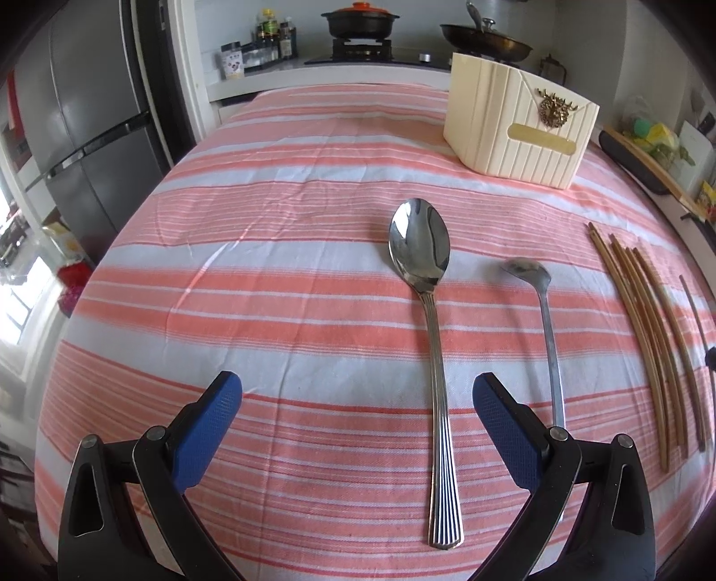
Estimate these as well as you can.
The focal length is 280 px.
Question: How far away from the viewer does the big spoon near 434,342 sit? Roughly is fine. Tell me briefly.
Answer: Close to 0.14 m.

Question: How far from the camera would you say the holder near 519,130 is? Roughly is fine. Tell me briefly.
Answer: I'd estimate 0.20 m.

Question: Along the viewing direction, how far away is the small spoon near 544,313? Roughly is fine. Tell me briefly.
Answer: About 0.15 m from the camera.

Question: Who's closer to the camera, the spot at pixel 426,246 or the spot at pixel 390,427? Tell me briefly.
Answer: Pretty sure it's the spot at pixel 390,427.

Question: please estimate depth for the spot at pixel 233,457
Roughly is fine. Tell me briefly.
Answer: It's roughly 0.10 m from the lens.

Question: distance camera the spot at pixel 248,416
Roughly is fine. Tell me briefly.
Answer: Roughly 0.12 m.

Question: Determine whether the spot at pixel 407,278 or the spot at pixel 530,229 is closer to the camera. Tell me briefly.
Answer: The closer one is the spot at pixel 407,278.

Question: Can you tell if the spot at pixel 173,345 is more than 0.3 m away from the camera?
Answer: Nope.

